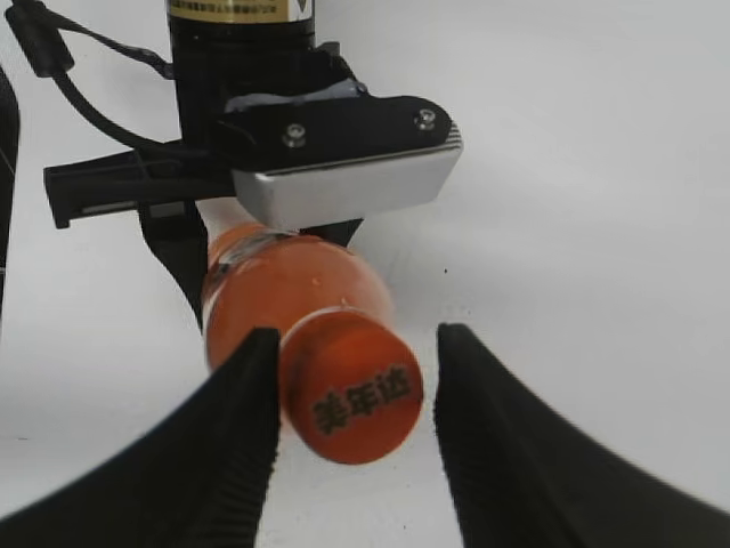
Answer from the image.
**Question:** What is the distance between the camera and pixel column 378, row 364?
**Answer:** 11.7 cm

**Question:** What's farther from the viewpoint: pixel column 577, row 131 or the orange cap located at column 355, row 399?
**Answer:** pixel column 577, row 131

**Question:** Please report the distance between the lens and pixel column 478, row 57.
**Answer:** 38.9 cm

